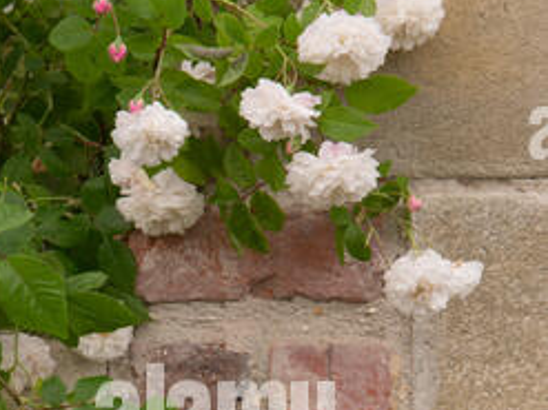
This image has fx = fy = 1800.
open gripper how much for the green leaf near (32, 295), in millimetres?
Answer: That'd be about 49 mm.
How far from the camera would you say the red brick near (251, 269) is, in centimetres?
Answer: The red brick near (251, 269) sits about 156.1 cm away.
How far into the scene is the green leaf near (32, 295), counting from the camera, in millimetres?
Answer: It's roughly 1338 mm from the lens.
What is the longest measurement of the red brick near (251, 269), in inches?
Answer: Roughly 8.3 in.
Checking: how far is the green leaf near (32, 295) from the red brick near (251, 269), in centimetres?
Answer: Best guess: 28.2 cm.
